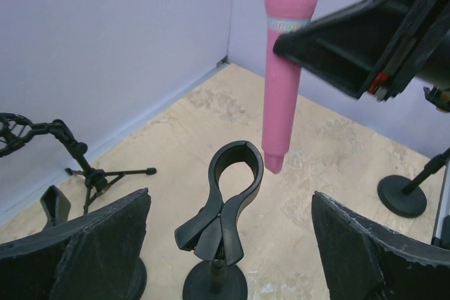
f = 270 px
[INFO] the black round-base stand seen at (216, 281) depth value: 17 inches
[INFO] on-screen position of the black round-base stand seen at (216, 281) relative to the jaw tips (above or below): below
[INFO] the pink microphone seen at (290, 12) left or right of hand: right
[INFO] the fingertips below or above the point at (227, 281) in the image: above
